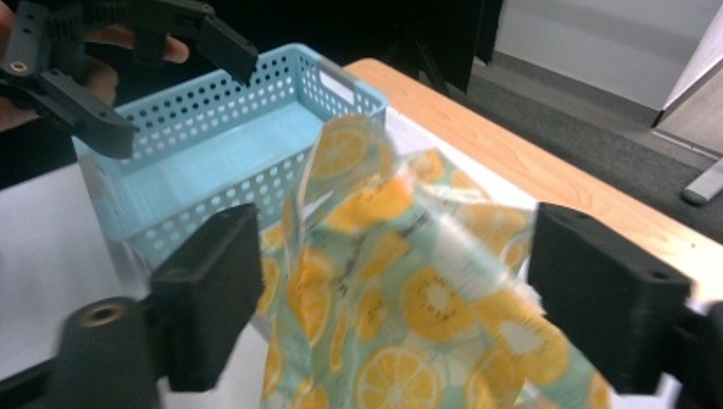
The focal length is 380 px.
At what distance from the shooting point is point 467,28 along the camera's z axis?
4.278 feet

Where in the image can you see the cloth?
[402,292]

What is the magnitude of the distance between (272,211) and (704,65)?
176.1 cm

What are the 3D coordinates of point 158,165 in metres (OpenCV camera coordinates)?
(-0.264, -0.050, 0.492)

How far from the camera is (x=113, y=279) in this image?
376mm

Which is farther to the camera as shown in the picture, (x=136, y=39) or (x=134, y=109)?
(x=134, y=109)

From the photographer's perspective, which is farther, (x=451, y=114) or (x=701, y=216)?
(x=701, y=216)

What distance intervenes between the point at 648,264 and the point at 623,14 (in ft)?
5.46

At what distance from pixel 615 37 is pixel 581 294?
1.69m

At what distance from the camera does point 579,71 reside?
1.54 m

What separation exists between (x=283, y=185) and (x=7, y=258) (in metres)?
0.31

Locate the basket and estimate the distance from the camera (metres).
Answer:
(244, 144), 0.508 metres

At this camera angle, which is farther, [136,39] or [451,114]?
[451,114]

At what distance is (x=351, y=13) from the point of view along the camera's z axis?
50.71 inches

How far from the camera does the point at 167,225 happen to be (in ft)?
1.06

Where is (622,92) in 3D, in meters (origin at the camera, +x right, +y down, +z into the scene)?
(1.002, -0.432, 1.459)

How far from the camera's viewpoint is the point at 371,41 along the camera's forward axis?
1435mm

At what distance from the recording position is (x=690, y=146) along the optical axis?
52.03 inches

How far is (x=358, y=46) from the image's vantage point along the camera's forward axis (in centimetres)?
140.1
